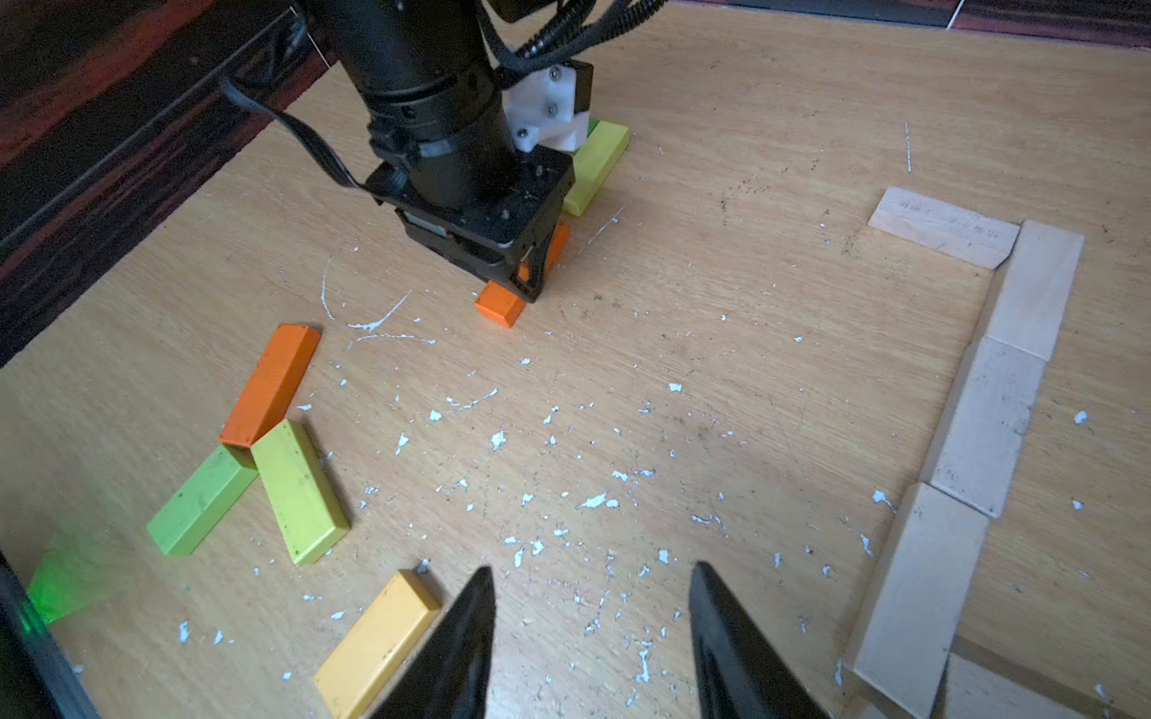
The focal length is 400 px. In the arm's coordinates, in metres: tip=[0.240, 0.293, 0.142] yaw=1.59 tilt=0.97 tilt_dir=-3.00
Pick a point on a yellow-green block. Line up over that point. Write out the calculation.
Yellow-green block: pixel (306, 505)
Spot straight below the gripper: (626, 590)
Gap right in the image ~ -0.192 m
Gap up in the image ~ 0.041 m
Image right, in the arm's axes = (cos(yaw), sin(yaw)) = (cos(1.59), sin(1.59)) = (-0.019, 1.000)
Image up, in the arm's axes = (-sin(yaw), cos(yaw)) = (-1.000, -0.019)
Move = gap right * image right + gap up * image up = -0.192 * (-0.019, 1.000) + 0.041 * (-1.000, -0.019) = (-0.037, -0.193) m
New position = tip + move = (0.240, 0.293) + (-0.037, -0.193) = (0.203, 0.100) m
Distance to move = sqrt((-0.037)**2 + (-0.193)**2) = 0.197 m
Already lined up (within 0.02 m)? 0.197 >= 0.02, so no
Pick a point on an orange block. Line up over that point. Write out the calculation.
Orange block: pixel (265, 398)
Spot straight below the gripper: (626, 590)
Gap right in the image ~ -0.250 m
Gap up in the image ~ 0.110 m
Image right, in the arm's axes = (cos(yaw), sin(yaw)) = (cos(1.59), sin(1.59)) = (-0.019, 1.000)
Image up, in the arm's axes = (-sin(yaw), cos(yaw)) = (-1.000, -0.019)
Move = gap right * image right + gap up * image up = -0.250 * (-0.019, 1.000) + 0.110 * (-1.000, -0.019) = (-0.105, -0.252) m
New position = tip + move = (0.240, 0.293) + (-0.105, -0.252) = (0.135, 0.041) m
Distance to move = sqrt((-0.105)**2 + (-0.252)**2) = 0.273 m
Already lined up (within 0.02 m)? 0.273 >= 0.02, so no
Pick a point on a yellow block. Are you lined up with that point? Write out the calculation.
Yellow block: pixel (373, 647)
Spot straight below the gripper: (626, 590)
Gap right in the image ~ -0.130 m
Gap up in the image ~ -0.026 m
Image right, in the arm's axes = (cos(yaw), sin(yaw)) = (cos(1.59), sin(1.59)) = (-0.019, 1.000)
Image up, in the arm's axes = (-sin(yaw), cos(yaw)) = (-1.000, -0.019)
Move = gap right * image right + gap up * image up = -0.130 * (-0.019, 1.000) + (-0.026) * (-1.000, -0.019) = (0.028, -0.130) m
New position = tip + move = (0.240, 0.293) + (0.028, -0.130) = (0.268, 0.163) m
Distance to move = sqrt(0.028**2 + (-0.130)**2) = 0.133 m
Lined up (within 0.02 m)? 0.133 >= 0.02, so no
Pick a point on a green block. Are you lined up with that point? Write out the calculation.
Green block: pixel (217, 483)
Spot straight below the gripper: (626, 590)
Gap right in the image ~ -0.264 m
Gap up in the image ~ 0.055 m
Image right, in the arm's axes = (cos(yaw), sin(yaw)) = (cos(1.59), sin(1.59)) = (-0.019, 1.000)
Image up, in the arm's axes = (-sin(yaw), cos(yaw)) = (-1.000, -0.019)
Move = gap right * image right + gap up * image up = -0.264 * (-0.019, 1.000) + 0.055 * (-1.000, -0.019) = (-0.050, -0.265) m
New position = tip + move = (0.240, 0.293) + (-0.050, -0.265) = (0.190, 0.028) m
Distance to move = sqrt((-0.050)**2 + (-0.265)**2) = 0.270 m
Lined up (within 0.02 m)? 0.270 >= 0.02, so no
